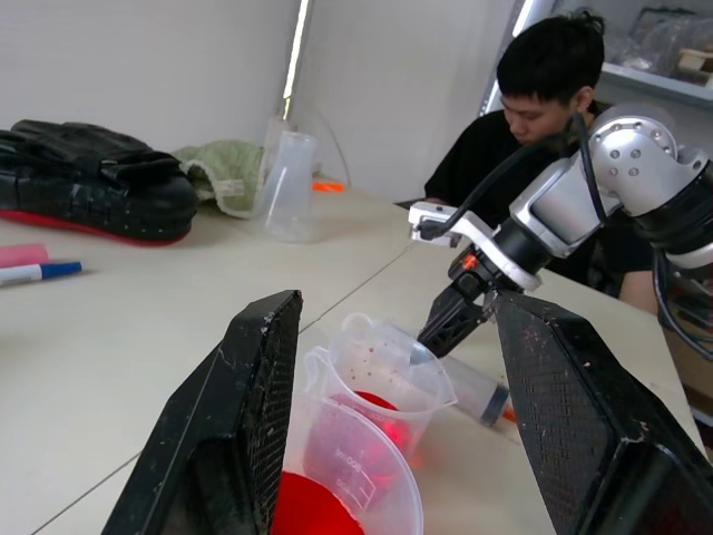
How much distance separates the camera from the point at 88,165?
0.422 m

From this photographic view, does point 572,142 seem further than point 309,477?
Yes

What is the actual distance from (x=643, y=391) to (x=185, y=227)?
494mm

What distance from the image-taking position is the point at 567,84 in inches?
32.09

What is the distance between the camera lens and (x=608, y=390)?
63mm

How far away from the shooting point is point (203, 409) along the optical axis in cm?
6.2

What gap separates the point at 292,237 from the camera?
57.5cm

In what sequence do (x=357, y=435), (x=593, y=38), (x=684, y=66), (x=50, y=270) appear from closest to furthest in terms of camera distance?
(x=357, y=435), (x=50, y=270), (x=593, y=38), (x=684, y=66)

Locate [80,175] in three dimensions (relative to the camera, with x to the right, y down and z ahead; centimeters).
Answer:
(-27.0, -9.6, 42.5)

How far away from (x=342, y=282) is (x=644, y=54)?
139.9 cm

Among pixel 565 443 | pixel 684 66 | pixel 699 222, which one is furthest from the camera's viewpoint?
pixel 684 66

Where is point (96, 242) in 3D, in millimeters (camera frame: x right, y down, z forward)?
(-263, -31, 442)

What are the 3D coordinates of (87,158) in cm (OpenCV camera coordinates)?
(-26.5, -11.3, 42.8)

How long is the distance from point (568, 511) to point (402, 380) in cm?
22.3

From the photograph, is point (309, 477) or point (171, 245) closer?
point (309, 477)

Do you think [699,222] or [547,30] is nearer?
[699,222]

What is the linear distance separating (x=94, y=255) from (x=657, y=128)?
47.1 cm

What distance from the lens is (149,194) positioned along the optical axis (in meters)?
0.456

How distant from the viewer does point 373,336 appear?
28.7 cm

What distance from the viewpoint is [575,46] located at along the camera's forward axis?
797mm

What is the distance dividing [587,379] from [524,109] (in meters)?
0.911

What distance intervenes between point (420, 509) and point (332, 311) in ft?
0.979

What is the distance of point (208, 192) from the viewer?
0.558 metres
